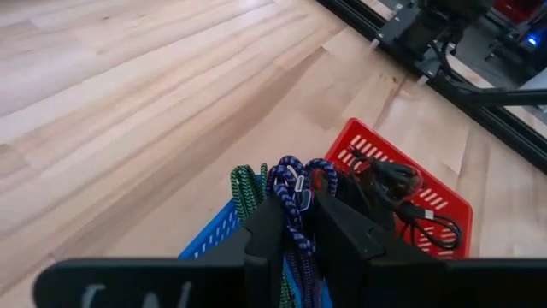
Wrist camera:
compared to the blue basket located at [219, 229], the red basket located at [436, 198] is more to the right in this shot.
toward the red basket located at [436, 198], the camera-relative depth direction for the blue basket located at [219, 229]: farther
